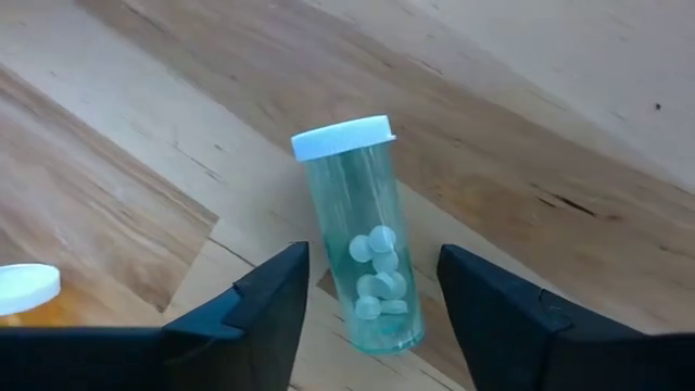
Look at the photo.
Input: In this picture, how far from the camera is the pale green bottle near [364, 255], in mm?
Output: ~97mm
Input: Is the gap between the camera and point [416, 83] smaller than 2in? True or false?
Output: False
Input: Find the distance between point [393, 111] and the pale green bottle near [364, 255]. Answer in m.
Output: ~0.046m
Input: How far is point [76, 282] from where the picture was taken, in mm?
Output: ~136mm
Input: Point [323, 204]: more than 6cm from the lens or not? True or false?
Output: True
